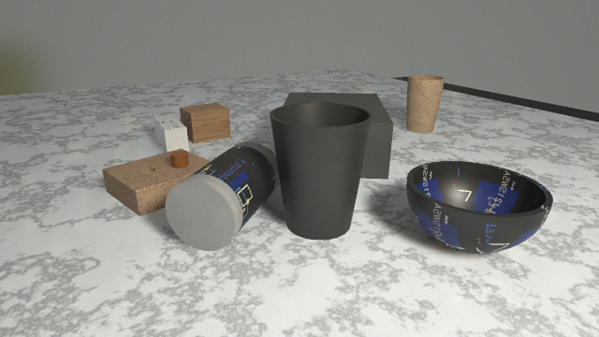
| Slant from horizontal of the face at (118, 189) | 90° |
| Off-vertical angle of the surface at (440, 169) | 5° |
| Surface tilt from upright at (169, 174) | 89° |
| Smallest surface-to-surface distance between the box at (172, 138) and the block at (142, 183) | 0.06 metres |
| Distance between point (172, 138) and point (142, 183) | 0.16 metres |
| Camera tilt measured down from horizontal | 22° |
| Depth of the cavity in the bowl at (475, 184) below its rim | 0.05 metres |
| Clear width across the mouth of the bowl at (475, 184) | 0.10 metres |
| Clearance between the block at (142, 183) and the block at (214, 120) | 0.10 metres |
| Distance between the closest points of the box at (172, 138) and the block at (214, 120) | 0.01 metres |
